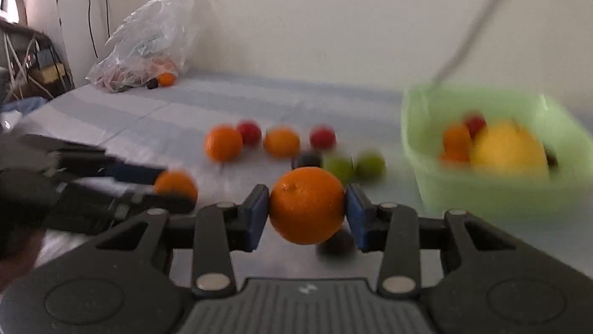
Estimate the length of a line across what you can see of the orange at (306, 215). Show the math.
Physical size ≈ 3.4 cm
Endpoints: (305, 245), (308, 166)
Size in pixels = √((308 - 305)² + (245 - 166)²) = 79 px
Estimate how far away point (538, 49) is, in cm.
35.9
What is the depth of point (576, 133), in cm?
20.0
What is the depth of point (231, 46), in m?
0.606
